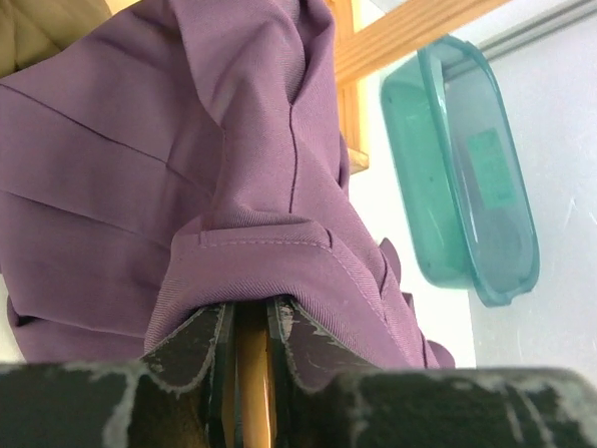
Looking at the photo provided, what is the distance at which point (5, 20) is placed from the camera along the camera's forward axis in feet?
0.780

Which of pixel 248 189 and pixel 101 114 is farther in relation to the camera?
pixel 101 114

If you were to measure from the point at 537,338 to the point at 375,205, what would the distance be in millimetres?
347

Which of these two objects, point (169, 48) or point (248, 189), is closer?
point (248, 189)

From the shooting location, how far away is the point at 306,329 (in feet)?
0.315

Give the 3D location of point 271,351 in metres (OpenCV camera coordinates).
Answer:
(-0.005, 0.024, 0.083)

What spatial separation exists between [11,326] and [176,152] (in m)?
0.139

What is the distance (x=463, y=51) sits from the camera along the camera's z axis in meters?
0.665

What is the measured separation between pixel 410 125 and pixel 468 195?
0.740ft

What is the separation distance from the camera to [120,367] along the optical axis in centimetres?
3.2

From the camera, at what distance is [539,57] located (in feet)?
2.439

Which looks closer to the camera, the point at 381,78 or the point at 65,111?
the point at 65,111

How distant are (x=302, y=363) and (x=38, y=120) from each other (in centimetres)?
21.7

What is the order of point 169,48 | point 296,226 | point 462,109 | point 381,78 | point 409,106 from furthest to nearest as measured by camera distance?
point 462,109, point 381,78, point 409,106, point 169,48, point 296,226

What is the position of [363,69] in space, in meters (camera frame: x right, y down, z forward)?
(0.066, -0.161, 0.462)

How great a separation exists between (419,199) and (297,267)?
0.477m

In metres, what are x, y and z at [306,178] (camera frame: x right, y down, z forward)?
(0.002, -0.014, 0.139)

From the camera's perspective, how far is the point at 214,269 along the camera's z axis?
11.3cm

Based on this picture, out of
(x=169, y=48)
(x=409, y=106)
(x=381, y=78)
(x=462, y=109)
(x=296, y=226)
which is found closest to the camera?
(x=296, y=226)

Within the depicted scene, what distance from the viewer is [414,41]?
417mm

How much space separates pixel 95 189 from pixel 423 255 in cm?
45.0

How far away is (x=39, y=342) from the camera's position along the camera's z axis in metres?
0.235

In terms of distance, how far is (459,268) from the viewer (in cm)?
53.3
